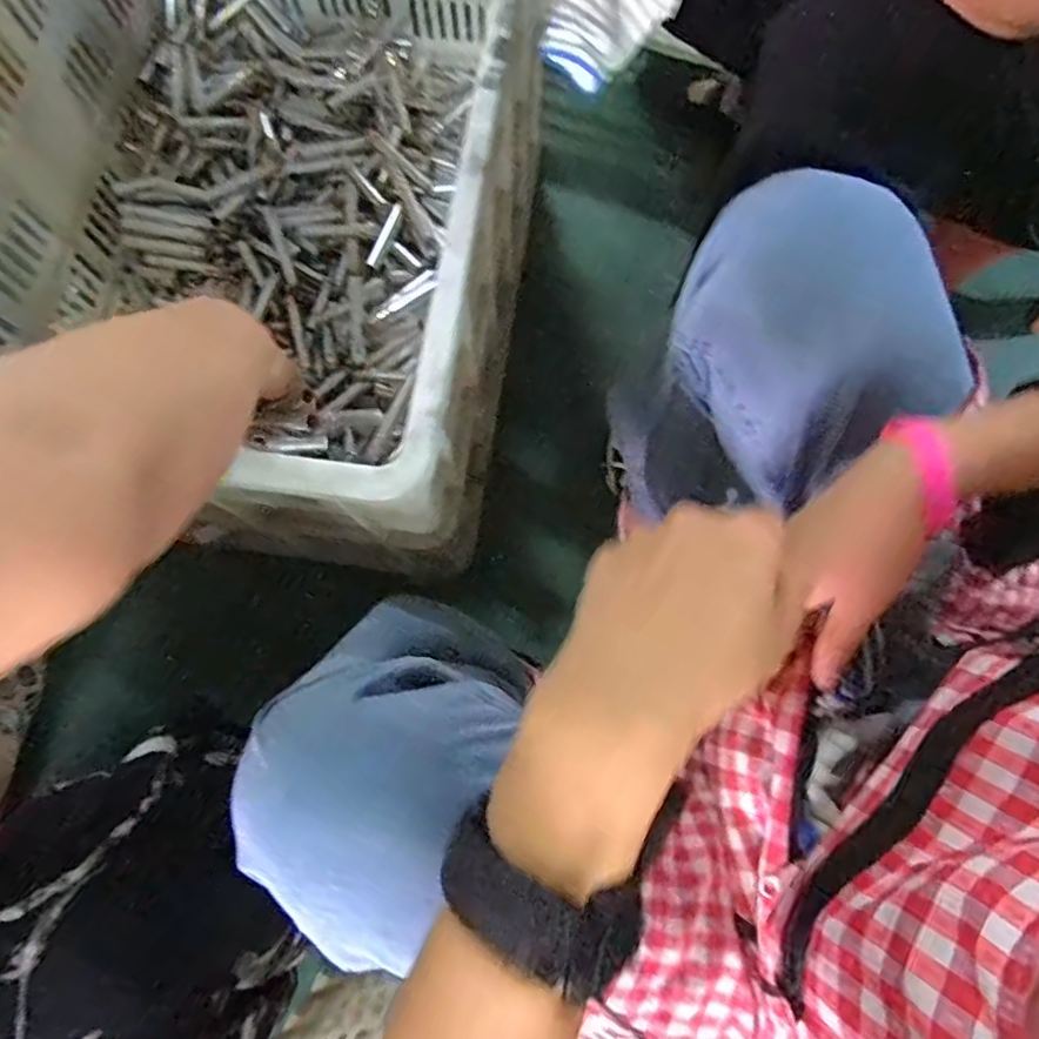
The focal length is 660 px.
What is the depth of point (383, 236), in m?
0.71
